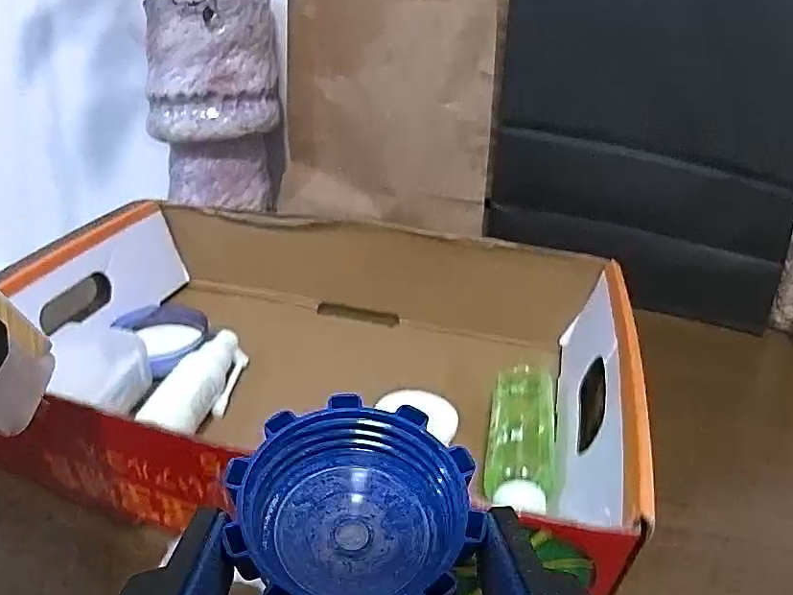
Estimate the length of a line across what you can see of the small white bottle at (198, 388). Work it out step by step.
True span ≈ 3.6 cm
Edge pixels: (173, 366), (224, 410)
Span in pixels = √((224 − 173)² + (410 − 366)²) = 67 px
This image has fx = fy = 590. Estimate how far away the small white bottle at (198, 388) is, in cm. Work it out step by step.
Distance from the camera = focal length × true span / span in pixels = 590 × 3.6 / 67 = 31.7 cm
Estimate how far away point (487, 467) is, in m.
0.249
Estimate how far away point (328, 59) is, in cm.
49.0
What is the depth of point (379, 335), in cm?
38.6
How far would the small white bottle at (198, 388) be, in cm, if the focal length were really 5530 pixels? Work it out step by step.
Distance from the camera = focal length × true span / span in pixels = 5530 × 3.6 / 67 = 297.1 cm
